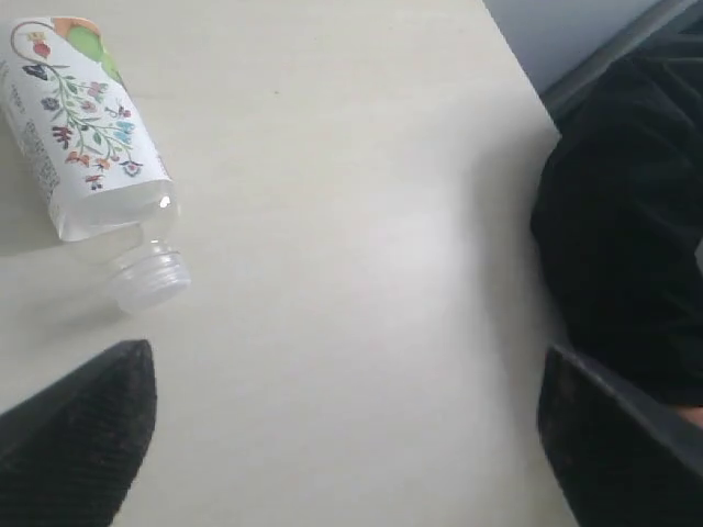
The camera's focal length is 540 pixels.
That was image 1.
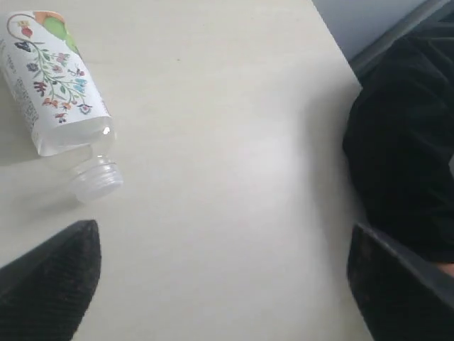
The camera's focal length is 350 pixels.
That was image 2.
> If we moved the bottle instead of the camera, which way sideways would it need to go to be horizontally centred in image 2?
right
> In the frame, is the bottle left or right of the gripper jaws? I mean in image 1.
left
